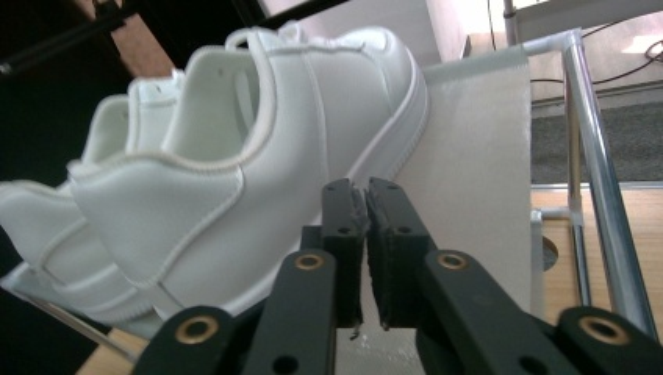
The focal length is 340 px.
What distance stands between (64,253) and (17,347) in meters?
1.192

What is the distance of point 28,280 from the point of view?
1.054 feet

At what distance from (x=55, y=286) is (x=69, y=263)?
0.023 meters

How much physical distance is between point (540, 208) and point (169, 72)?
55.64 inches

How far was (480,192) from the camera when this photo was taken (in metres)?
0.174

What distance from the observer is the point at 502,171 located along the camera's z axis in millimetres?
179

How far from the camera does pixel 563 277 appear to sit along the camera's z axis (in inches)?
11.88

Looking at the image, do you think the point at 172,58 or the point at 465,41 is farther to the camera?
the point at 465,41

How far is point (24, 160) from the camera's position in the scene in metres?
0.990

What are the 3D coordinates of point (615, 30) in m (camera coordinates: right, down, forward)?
(1.378, -0.757, 1.635)

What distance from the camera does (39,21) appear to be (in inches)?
39.95

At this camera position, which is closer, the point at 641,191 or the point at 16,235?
the point at 16,235

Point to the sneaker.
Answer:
(233,164)

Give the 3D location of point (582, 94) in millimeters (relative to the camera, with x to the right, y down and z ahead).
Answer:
(143, -53, 192)

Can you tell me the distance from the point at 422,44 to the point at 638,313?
1587 mm

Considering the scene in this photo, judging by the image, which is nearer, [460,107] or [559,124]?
[460,107]

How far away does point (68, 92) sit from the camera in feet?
3.562

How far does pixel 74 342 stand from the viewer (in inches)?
42.84
